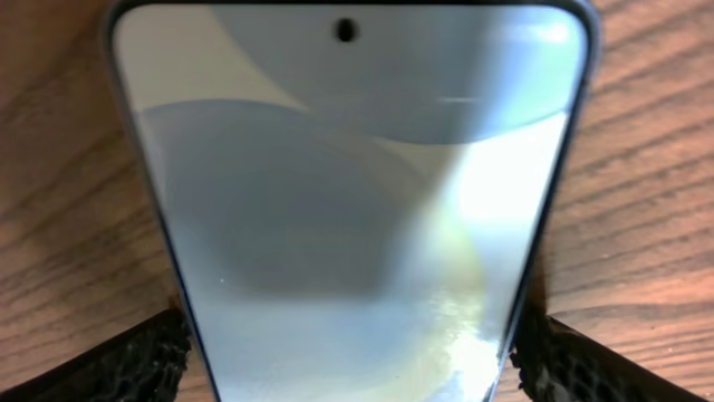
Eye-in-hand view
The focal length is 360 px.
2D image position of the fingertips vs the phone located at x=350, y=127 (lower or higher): lower
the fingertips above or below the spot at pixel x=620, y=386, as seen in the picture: above
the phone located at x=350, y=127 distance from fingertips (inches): 2.3
